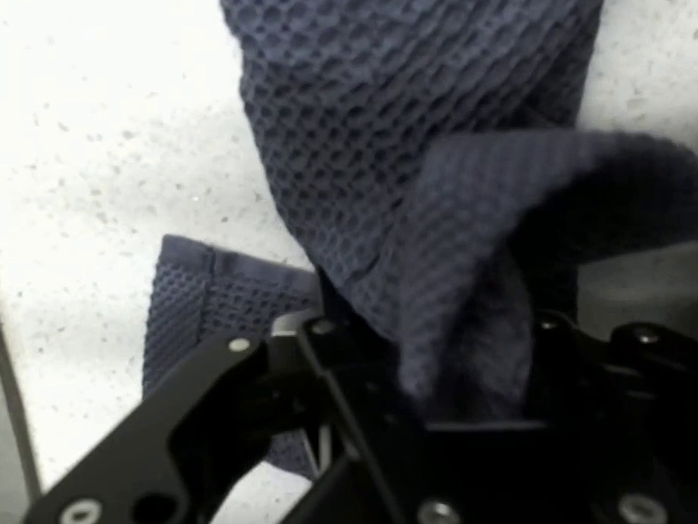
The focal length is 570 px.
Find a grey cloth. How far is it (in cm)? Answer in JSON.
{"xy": [450, 196], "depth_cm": 11.2}
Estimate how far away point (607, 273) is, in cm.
16.9
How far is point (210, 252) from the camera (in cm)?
17.3
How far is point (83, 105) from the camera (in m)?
0.16
